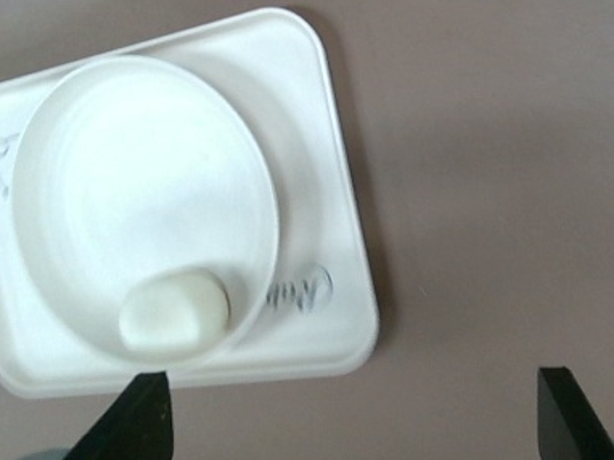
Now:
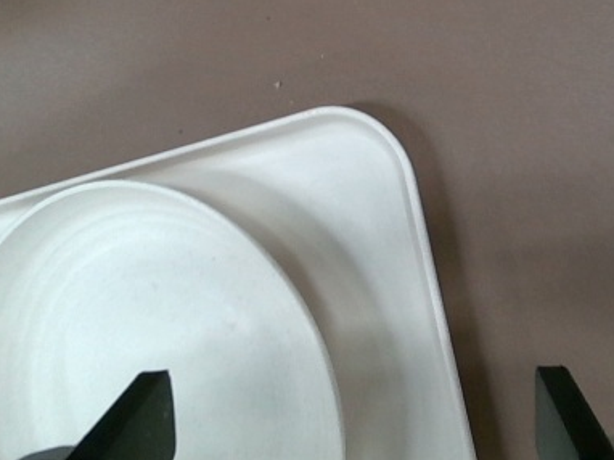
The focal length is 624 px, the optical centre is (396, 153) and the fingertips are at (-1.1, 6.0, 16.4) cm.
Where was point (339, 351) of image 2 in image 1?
[278, 171]
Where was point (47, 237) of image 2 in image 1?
[74, 99]
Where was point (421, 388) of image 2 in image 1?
[330, 193]
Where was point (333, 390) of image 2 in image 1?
[273, 194]
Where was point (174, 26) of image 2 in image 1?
out of view
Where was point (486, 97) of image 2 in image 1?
[374, 4]
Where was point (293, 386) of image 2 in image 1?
[248, 194]
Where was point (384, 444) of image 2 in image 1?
[306, 228]
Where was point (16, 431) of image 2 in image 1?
[57, 234]
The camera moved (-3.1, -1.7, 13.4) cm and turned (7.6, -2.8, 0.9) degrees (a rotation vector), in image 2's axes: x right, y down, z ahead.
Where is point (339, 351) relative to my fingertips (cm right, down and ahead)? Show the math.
Match in image 1: (278, 171)
Lens distortion: small
With the camera's turn undone = (278, 171) rotated by (-7.6, 2.8, -0.9) degrees = (309, 256)
Disparity in y = 256 - 351 = -95 px
Pixels from centre = 256 - 153 = 103 px
Depth = (focal length · move down - pixels from centre · move ahead) / disparity = (624 · (-1.7) - 103 · 13.4) / (-95) = (-1060.8 - 1380.2) / (-95) = -2441 / (-95) = 25.7 cm
Right of the camera = (x - centre x) · depth / focal length = (339 - 396) · 25.7 / 624 = -2.3 cm
Down from the camera = (y - centre y) · depth / focal length = (351 - 153) · 25.7 / 624 = 8.2 cm
From the fingertips = (right, down, depth) - fingertips = (-2.3, 8.2, 25.7) - (-1.1, 6.0, 16.4) = (-1.2, 2.2, 9.3) cm
Between the fingers? no
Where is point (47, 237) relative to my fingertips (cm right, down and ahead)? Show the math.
Match in image 1: (74, 99)
Lens distortion: small
With the camera's turn undone = (74, 99) rotated by (-7.6, 2.8, -0.9) degrees = (112, 187)
Disparity in x = 112 - 47 = 65 px
Pixels from centre = 112 - 396 = -284 px
Depth = (focal length · move right - pixels from centre · move ahead) / disparity = (624 · (-3.1) - (-284) · 13.4) / 65 = (-1934.4 - (-3805.6)) / 65 = 1871.2 / 65 = 28.8 cm
Right of the camera = (x - centre x) · depth / focal length = (47 - 396) · 28.8 / 624 = -16.1 cm
Down from the camera = (y - centre y) · depth / focal length = (237 - 153) · 28.8 / 624 = 3.9 cm
From the fingertips = (right, down, depth) - fingertips = (-16.1, 3.9, 28.8) - (-1.1, 6.0, 16.4) = (-15.0, -2.1, 12.4) cm
Between the fingers? no
